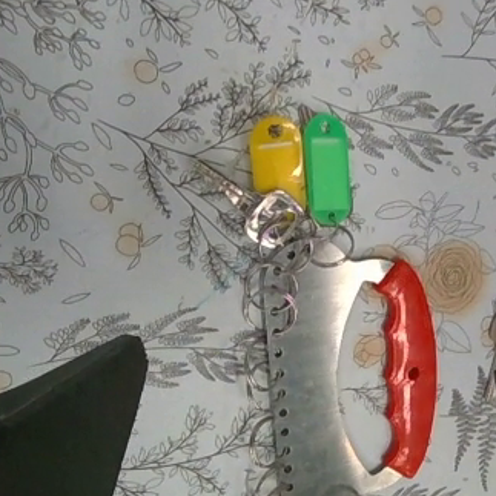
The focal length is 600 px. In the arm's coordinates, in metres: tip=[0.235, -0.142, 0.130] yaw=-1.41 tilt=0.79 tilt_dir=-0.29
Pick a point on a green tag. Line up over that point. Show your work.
Green tag: at (326, 138)
Spot straight below the gripper: (204, 271)
Offset right in the picture ≈ 0.054 m
Offset up in the picture ≈ 0.057 m
Picture right, in the arm's axes = (cos(yaw), sin(yaw)) = (cos(-1.41), sin(-1.41)) = (0.160, -0.987)
Picture up, in the arm's axes = (-sin(yaw), cos(yaw)) = (0.987, 0.160)
Move = offset right × picture right + offset up × picture up = 0.054 × (0.160, -0.987) + 0.057 × (0.987, 0.160) = (0.065, -0.044) m
Target = tip + move = (0.235, -0.142) + (0.065, -0.044) = (0.300, -0.186) m
Length of the move = √(0.065² + (-0.044)²) = 0.078 m
Lined up before moving (within 0.02 m)? 0.078 ≥ 0.02, so no
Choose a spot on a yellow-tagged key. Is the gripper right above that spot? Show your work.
Yellow-tagged key: at (274, 145)
Spot straight below the gripper: (204, 271)
Offset right in the picture ≈ 0.028 m
Offset up in the picture ≈ 0.054 m
Picture right, in the arm's axes = (cos(yaw), sin(yaw)) = (cos(-1.41), sin(-1.41)) = (0.160, -0.987)
Picture up, in the arm's axes = (-sin(yaw), cos(yaw)) = (0.987, 0.160)
Move = offset right × picture right + offset up × picture up = 0.028 × (0.160, -0.987) + 0.054 × (0.987, 0.160) = (0.058, -0.019) m
Target = tip + move = (0.235, -0.142) + (0.058, -0.019) = (0.293, -0.161) m
Length of the move = √(0.058² + (-0.019)²) = 0.061 m
Lined up (within 0.02 m)? 0.061 ≥ 0.02, so no
